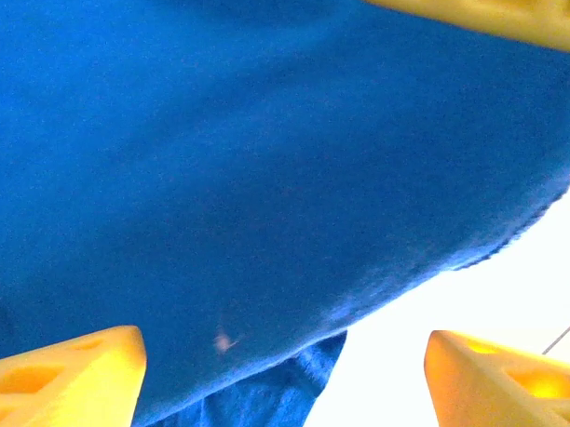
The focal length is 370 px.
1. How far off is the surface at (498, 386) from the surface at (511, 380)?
Approx. 0.4 centimeters.
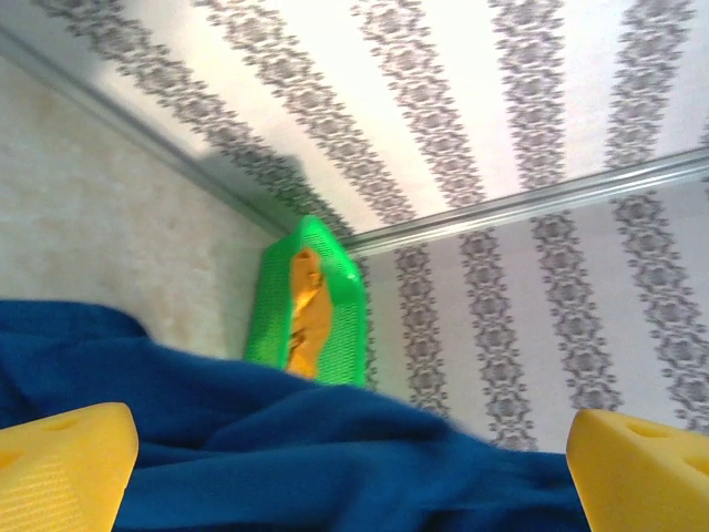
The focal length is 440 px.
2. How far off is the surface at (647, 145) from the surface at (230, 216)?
Approx. 67.4 centimeters.
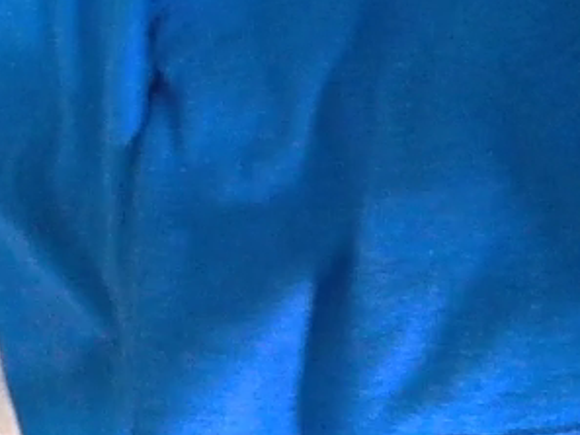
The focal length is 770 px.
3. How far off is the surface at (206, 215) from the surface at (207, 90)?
Approx. 3.4 centimeters.
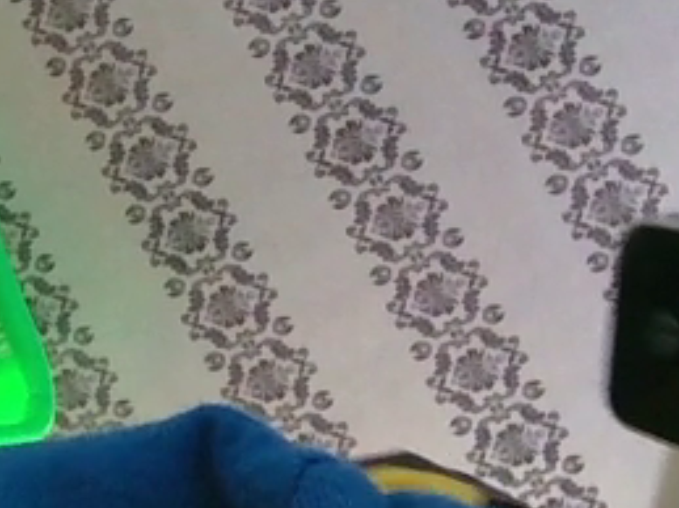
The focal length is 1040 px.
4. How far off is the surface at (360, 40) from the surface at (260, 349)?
Approx. 22.6 centimeters.
